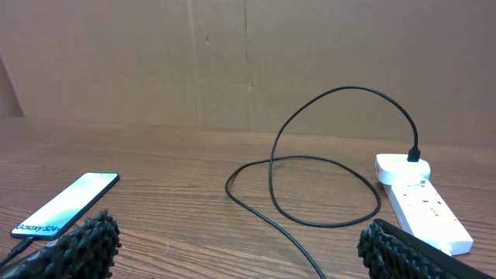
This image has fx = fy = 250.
Q: Which way to the phone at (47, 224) from the tool tip, left or right?
[A] right [B] left
A: [B] left
Q: What forward distance along the gripper's pointing direction separates the fingertips from the phone?
[A] 4 cm [B] 21 cm [C] 12 cm [D] 7 cm
A: [B] 21 cm
